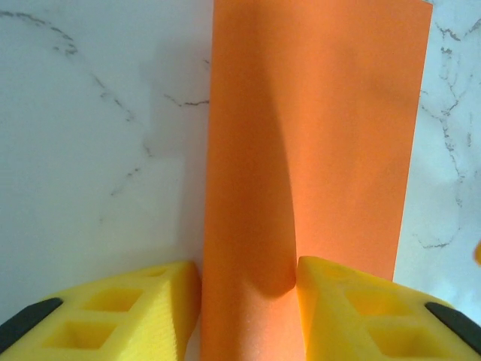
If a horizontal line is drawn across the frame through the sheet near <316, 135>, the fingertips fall below it.
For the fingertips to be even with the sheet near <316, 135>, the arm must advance 20 mm.
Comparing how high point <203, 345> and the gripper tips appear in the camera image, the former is lower.
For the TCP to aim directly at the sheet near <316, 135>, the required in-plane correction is 23 mm right and 39 mm up.
